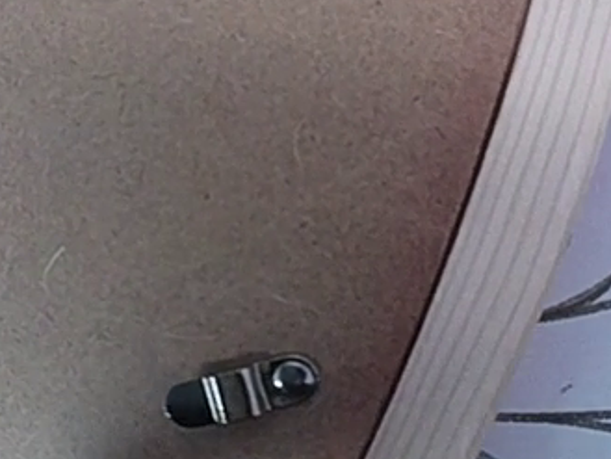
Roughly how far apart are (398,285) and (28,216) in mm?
70

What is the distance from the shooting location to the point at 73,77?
11.3 centimetres

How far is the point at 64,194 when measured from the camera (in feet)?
0.368

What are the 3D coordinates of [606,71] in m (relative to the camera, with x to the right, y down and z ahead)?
(0.049, -0.025, 0.092)

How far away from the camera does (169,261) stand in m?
0.108

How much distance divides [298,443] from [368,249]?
0.112ft

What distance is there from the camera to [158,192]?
10.9cm

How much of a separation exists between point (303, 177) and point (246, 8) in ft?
0.106

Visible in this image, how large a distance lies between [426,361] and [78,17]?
90 mm

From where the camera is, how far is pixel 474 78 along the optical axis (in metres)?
0.099

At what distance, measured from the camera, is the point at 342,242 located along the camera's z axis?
102 millimetres

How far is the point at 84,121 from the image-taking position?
11.2 cm

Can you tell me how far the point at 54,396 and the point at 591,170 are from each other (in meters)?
0.104

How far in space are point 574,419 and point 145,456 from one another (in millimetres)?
76

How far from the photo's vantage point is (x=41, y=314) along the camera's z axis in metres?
0.113

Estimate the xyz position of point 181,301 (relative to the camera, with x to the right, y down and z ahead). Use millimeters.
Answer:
(-21, 12, 107)

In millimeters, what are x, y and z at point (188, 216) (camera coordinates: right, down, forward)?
(-20, -2, 107)

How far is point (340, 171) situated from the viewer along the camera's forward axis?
102 mm
